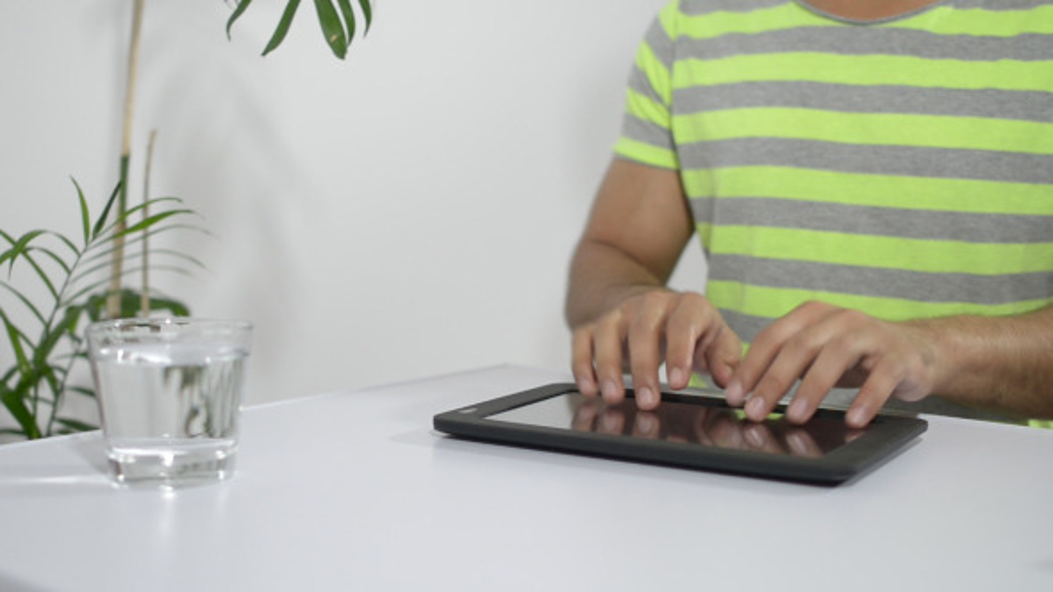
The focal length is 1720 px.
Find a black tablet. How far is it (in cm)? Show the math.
Pixel: (684, 434)
Edges: (438, 416), (923, 430)
Apparent size = √((923 - 438)² + (430 - 416)²) = 485 px
Real size ≈ 26.1 cm
Distance = focal length × real size / apparent size = 1720 × 26.1 / 485 = 92.6 cm
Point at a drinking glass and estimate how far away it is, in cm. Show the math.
Pixel: (170, 396)
Edges: (168, 318), (172, 487)
Apparent size = √((172 - 168)² + (487 - 318)²) = 169 px
Real size ≈ 8.4 cm
Distance = focal length × real size / apparent size = 1720 × 8.4 / 169 = 85.5 cm
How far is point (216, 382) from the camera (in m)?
0.86
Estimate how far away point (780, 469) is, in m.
0.85
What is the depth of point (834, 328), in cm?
103.3
